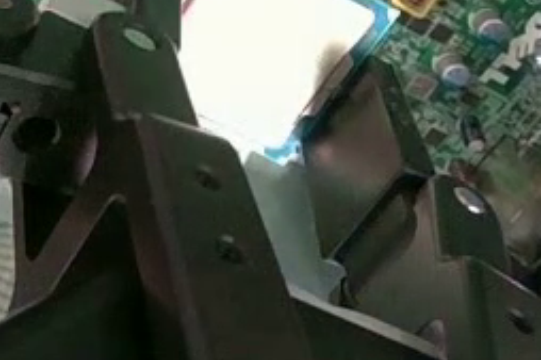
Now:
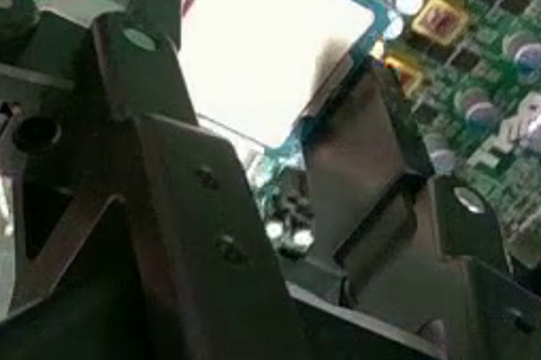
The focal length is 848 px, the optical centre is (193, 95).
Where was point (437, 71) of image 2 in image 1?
out of view
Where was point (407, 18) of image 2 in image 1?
out of view
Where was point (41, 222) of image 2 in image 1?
on the gripper
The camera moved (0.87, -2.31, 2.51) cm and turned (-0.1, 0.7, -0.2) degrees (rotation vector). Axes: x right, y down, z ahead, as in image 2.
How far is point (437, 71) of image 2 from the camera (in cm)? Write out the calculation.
Same point in image 1: out of view, so can't triangulate
Depth: about 21.3 cm
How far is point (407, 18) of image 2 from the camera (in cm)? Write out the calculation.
Same point in image 1: out of view, so can't triangulate
Depth: about 20.0 cm
